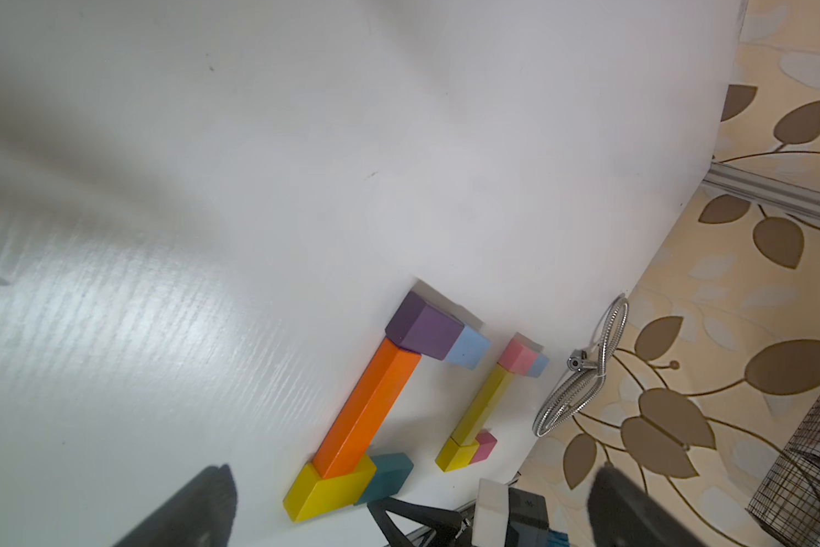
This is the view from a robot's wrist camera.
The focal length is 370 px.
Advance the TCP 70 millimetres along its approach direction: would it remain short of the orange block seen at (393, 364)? yes
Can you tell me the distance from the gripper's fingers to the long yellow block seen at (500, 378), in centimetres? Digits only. 30.5
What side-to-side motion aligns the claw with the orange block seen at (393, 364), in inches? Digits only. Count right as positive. -0.5
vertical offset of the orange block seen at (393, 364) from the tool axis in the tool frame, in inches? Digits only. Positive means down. 2.3
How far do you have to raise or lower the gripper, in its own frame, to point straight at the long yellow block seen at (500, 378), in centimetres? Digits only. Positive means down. 17.2
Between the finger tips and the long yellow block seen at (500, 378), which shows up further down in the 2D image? the finger tips
